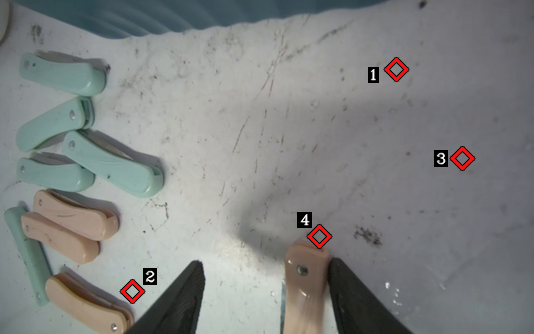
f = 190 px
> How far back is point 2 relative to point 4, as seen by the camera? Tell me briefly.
by 0.051 meters
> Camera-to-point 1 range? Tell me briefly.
It's about 0.084 meters away.
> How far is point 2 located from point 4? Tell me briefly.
About 0.156 meters apart.
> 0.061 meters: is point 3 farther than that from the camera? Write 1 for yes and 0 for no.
1
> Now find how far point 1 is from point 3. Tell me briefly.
My estimate is 0.045 meters.
